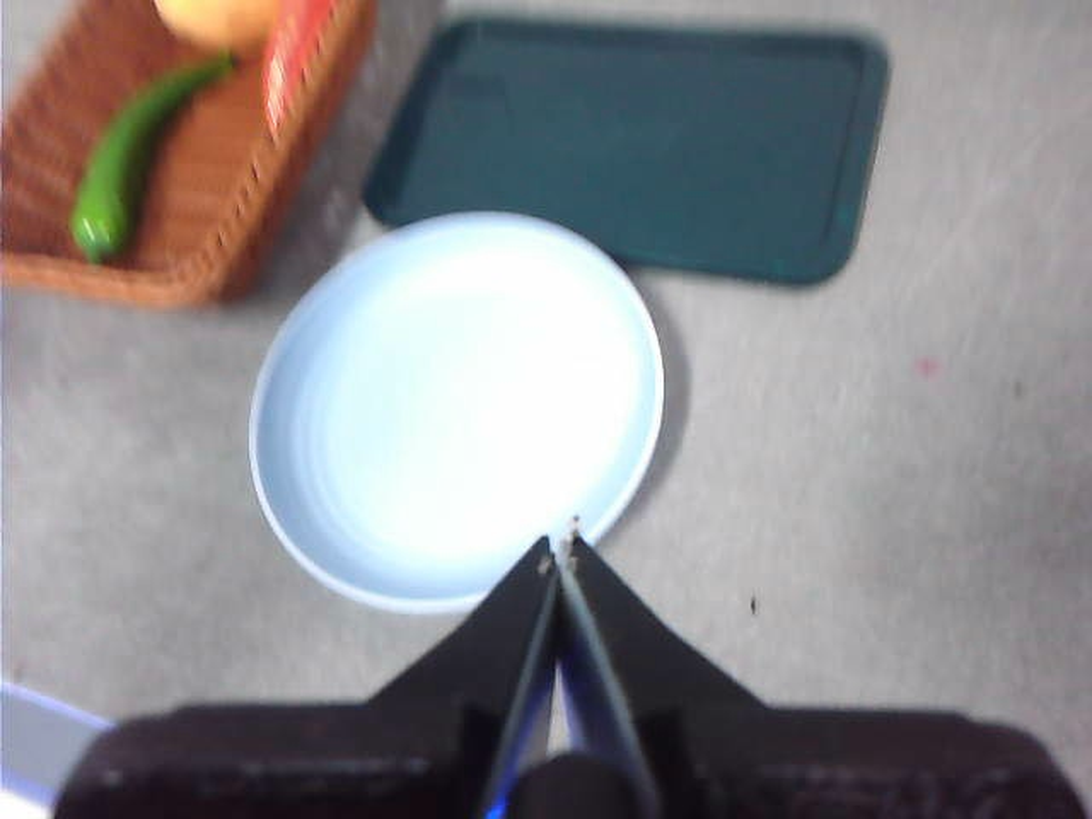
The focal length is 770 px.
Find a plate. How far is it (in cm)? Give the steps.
Pixel: (461, 391)
Opposite edges: (262, 508), (644, 307)
Size in pixels = √((644 - 262)² + (508 - 307)²) = 432 px
Physical size ≈ 20.5 cm
Distance = focal length · physical size / size in pixels = 770 · 20.5 / 432 = 36.5 cm
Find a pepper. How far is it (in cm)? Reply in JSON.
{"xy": [111, 188], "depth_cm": 45.0}
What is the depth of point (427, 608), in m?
0.342
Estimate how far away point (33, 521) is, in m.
0.404
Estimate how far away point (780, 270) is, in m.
0.371
